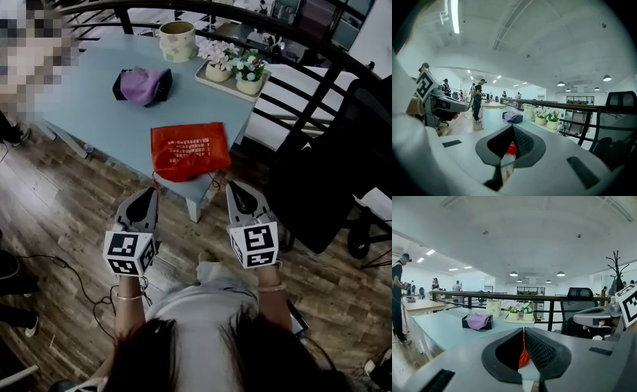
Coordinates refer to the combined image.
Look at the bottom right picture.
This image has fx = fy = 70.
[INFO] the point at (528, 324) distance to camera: 0.649 m
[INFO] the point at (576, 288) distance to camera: 0.803 m
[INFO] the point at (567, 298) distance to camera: 0.829 m
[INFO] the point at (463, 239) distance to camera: 1.910 m
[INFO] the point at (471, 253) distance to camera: 2.584 m
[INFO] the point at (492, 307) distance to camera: 0.828 m
